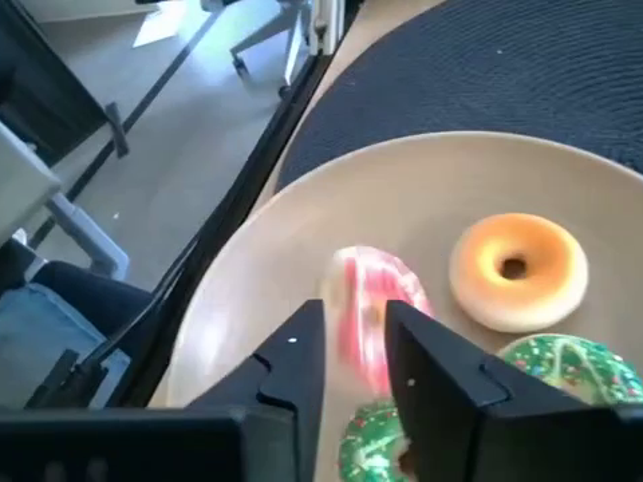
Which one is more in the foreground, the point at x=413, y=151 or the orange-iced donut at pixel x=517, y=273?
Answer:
The orange-iced donut at pixel x=517, y=273
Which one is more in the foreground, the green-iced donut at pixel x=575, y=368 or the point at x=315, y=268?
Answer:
The green-iced donut at pixel x=575, y=368
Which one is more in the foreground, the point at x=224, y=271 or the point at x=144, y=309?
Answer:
The point at x=224, y=271
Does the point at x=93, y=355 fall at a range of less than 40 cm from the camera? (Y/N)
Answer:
Y
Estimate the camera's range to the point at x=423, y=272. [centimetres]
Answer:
18.1 cm
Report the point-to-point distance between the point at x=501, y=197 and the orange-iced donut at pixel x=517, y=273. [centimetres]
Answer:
3.7 cm
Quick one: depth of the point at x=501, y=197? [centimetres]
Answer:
17.8 cm
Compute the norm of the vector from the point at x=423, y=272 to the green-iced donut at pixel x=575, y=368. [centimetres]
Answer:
6.6 cm
